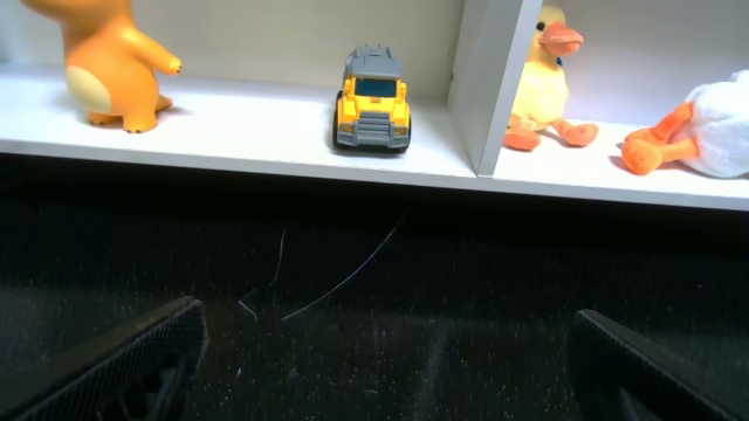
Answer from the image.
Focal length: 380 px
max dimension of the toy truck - 8.2 cm.
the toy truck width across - 5.5 cm.
